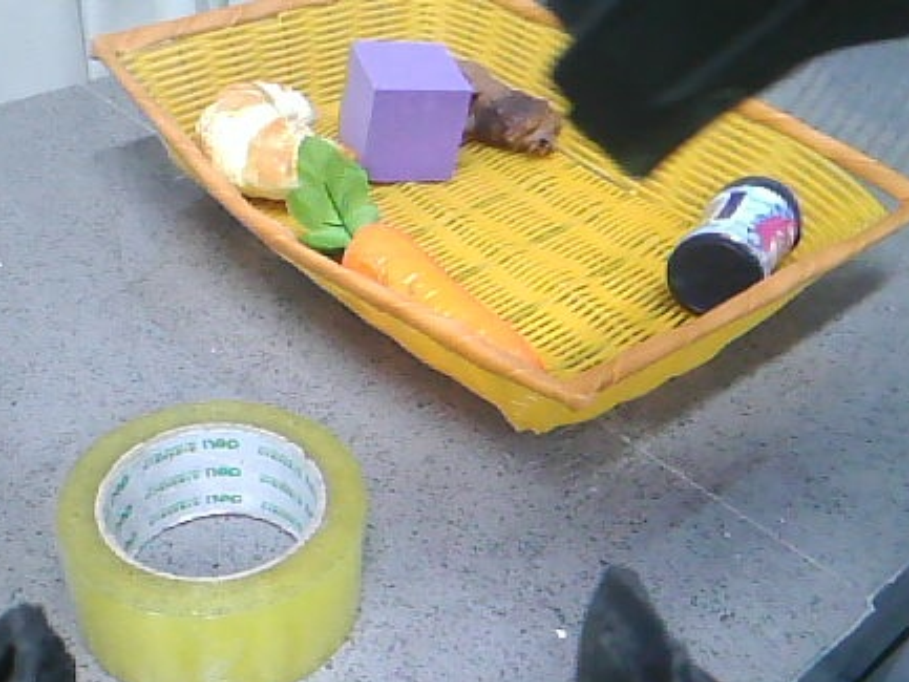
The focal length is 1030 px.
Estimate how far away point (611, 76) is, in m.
0.228
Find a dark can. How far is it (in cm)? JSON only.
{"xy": [748, 231], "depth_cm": 50.5}
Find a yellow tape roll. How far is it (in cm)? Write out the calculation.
Location: (229, 638)
Edge pixels: (61, 551), (360, 551)
Apparent size = 360 - 61 = 299 px
Physical size: about 10.1 cm
Depth = focal length * physical size / apparent size = 1030 * 10.1 / 299 = 34.8 cm
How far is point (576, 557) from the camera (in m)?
0.416
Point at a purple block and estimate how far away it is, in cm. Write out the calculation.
Location: (408, 93)
Edge pixels: (341, 109), (466, 115)
Apparent size = sqrt((466 - 341)^2 + (115 - 109)^2) = 125 px
Physical size: about 7.8 cm
Depth = focal length * physical size / apparent size = 1030 * 7.8 / 125 = 64.3 cm
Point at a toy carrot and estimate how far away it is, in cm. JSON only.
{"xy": [332, 204], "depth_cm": 53.8}
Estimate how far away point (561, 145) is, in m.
0.668
